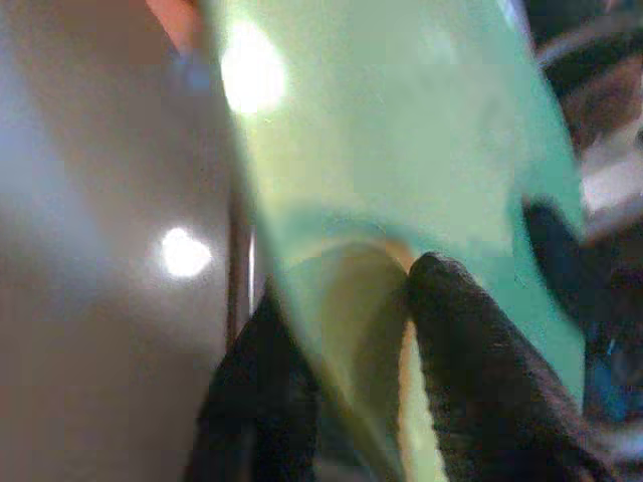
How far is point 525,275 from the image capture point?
17.5 cm

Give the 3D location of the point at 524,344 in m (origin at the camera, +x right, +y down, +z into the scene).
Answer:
(0.033, 0.017, 0.067)

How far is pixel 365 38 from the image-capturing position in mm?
116

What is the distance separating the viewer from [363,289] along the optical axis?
0.088 meters

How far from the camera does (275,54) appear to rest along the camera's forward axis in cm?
8.6

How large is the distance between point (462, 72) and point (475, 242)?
0.244 feet

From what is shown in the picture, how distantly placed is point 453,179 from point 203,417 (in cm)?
11.5

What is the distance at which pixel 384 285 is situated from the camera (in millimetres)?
93

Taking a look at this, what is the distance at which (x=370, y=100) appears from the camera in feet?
0.375

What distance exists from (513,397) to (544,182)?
179 mm

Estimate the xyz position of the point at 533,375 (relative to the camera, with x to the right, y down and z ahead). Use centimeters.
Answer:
(3.1, 2.0, 6.0)

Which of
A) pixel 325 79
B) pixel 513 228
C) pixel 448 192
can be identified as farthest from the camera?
pixel 513 228

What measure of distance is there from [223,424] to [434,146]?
4.39 inches

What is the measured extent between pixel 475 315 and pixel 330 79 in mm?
65

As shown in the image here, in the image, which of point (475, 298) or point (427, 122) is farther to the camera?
point (427, 122)

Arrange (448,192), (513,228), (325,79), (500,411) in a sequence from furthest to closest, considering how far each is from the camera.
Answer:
(513,228) > (448,192) > (325,79) > (500,411)

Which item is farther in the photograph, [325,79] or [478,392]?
[325,79]

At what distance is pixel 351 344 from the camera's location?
0.077 metres

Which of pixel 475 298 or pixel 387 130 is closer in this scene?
pixel 475 298

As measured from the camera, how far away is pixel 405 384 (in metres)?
0.084

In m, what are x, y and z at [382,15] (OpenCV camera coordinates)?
(0.018, -0.071, 0.126)

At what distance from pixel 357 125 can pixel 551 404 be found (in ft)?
0.250

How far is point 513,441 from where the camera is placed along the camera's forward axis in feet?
0.186
